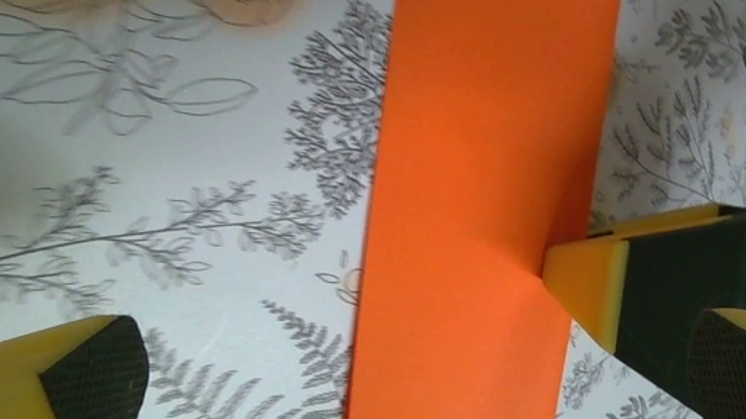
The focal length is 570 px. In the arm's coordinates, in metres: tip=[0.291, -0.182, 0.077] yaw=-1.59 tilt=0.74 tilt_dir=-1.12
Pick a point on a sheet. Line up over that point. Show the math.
Sheet: at (495, 190)
Spot straight below the gripper: (254, 241)
Offset right in the picture ≈ 0.085 m
Offset up in the picture ≈ 0.000 m
Picture right, in the arm's axes = (cos(yaw), sin(yaw)) = (cos(-1.59), sin(-1.59)) = (-0.019, -1.000)
Picture up, in the arm's axes = (-sin(yaw), cos(yaw)) = (1.000, -0.019)
Move = offset right × picture right + offset up × picture up = 0.085 × (-0.019, -1.000) + 0.000 × (1.000, -0.019) = (-0.002, -0.085) m
Goal = tip + move = (0.291, -0.182) + (-0.002, -0.085) = (0.289, -0.267) m
Length of the move = √((-0.002)² + (-0.085)²) = 0.085 m
Lined up already (within 0.02 m)? 0.085 ≥ 0.02, so no
